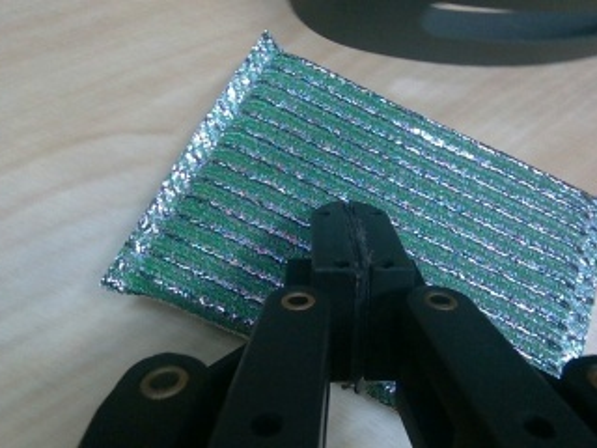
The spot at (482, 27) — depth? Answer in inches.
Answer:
5.7 inches
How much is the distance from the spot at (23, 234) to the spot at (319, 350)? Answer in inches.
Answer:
4.1 inches
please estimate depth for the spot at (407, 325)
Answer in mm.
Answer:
72 millimeters
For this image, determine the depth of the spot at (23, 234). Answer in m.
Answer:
0.120 meters
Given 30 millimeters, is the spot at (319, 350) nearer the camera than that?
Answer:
nope
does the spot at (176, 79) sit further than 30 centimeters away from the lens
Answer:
nope
